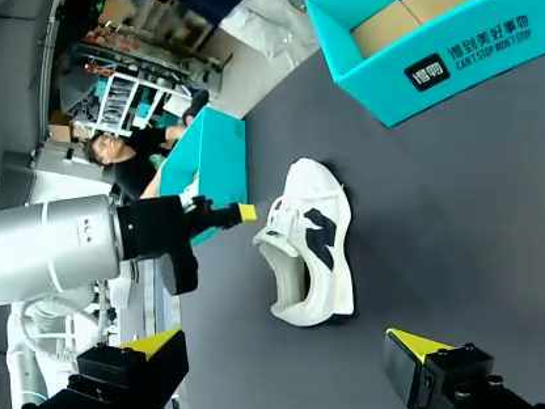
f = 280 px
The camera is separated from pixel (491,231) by 26 centimetres.
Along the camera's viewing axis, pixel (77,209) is 23 centimetres out.
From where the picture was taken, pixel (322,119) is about 54 centimetres away.
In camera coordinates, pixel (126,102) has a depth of 322 centimetres.
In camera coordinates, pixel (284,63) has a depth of 223 centimetres.
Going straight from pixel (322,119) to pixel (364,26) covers 24 centimetres.
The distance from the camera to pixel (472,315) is 25 centimetres.
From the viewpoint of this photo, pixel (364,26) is 49 centimetres away.
